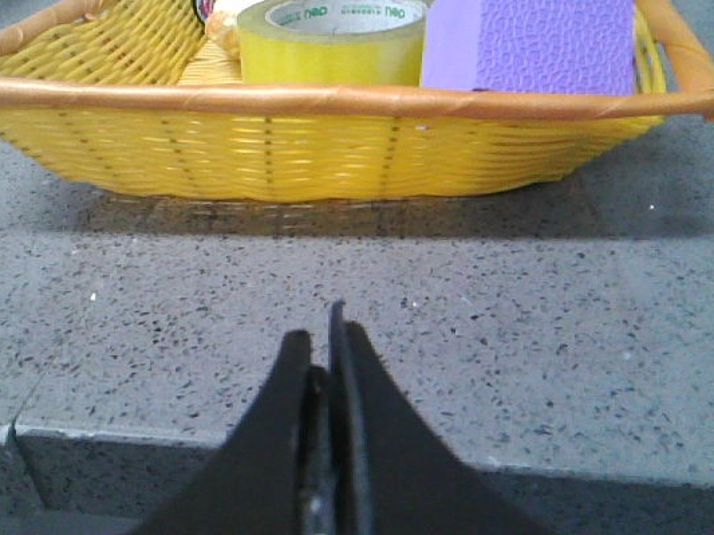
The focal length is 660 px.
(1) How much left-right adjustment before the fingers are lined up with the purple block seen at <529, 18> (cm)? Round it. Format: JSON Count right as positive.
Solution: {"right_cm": 7}
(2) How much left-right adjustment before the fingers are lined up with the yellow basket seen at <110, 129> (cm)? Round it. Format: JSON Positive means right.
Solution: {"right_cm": -8}
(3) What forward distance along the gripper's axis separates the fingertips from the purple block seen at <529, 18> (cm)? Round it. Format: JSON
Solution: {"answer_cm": 15}
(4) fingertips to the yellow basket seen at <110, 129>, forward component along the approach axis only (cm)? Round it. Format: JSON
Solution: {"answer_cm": 15}
